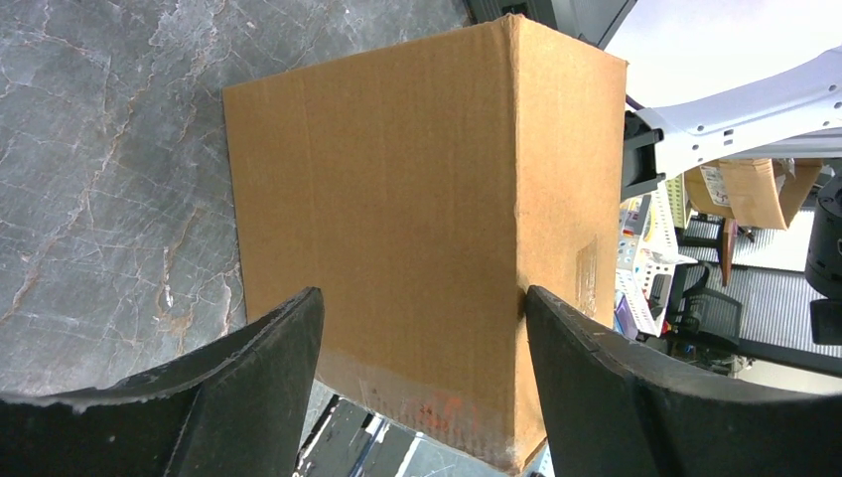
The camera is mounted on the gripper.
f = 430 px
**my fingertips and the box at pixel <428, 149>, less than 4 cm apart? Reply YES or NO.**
NO

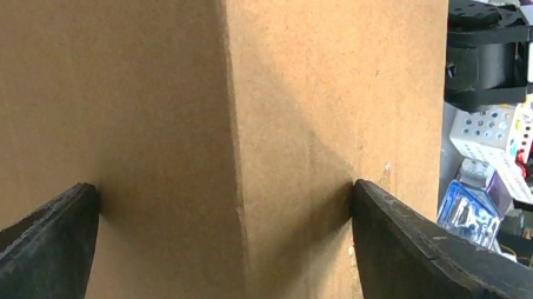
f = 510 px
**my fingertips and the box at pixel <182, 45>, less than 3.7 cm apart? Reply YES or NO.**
NO

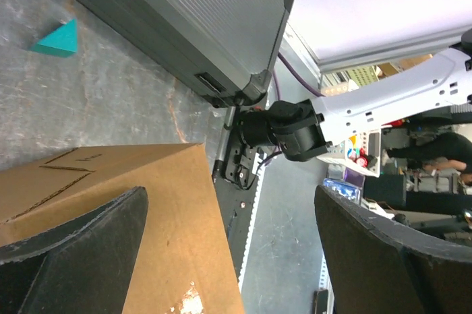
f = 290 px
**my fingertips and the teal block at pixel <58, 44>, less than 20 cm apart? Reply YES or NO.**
NO

